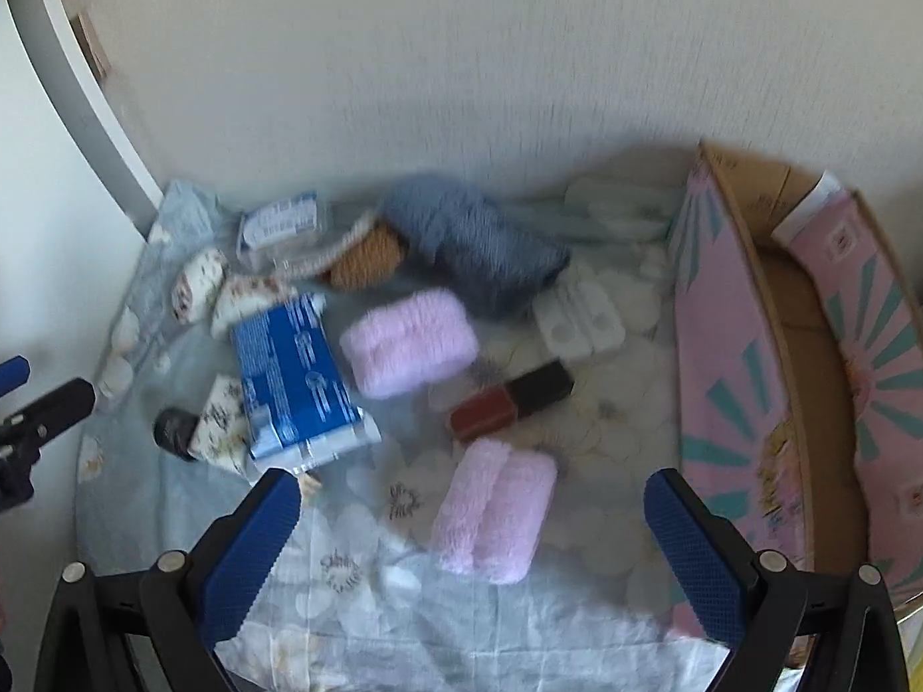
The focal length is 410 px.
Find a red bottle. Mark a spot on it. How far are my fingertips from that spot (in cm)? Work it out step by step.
Where the fingertips would meet: at (470, 462), depth ≈ 12.9 cm
Red bottle: at (510, 401), depth ≈ 24.0 cm
Ahead = object depth - fingertip depth = 24.0 - 12.9 = 11.1 cm
Right of the fingertips ≈ 2.5 cm
Down from the fingertips ≈ -0.6 cm
Straight-line distance = √(ahead² + right² + down²) = √(11.1² + 2.5² + (-0.6)²) = 11.4 cm
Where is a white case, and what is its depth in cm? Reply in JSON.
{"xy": [579, 318], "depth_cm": 27.2}
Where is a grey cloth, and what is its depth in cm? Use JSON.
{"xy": [470, 248], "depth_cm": 25.3}
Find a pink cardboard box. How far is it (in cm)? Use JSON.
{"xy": [722, 368], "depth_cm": 19.5}
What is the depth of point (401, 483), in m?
0.238
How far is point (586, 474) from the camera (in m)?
0.232
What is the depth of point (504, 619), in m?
0.196
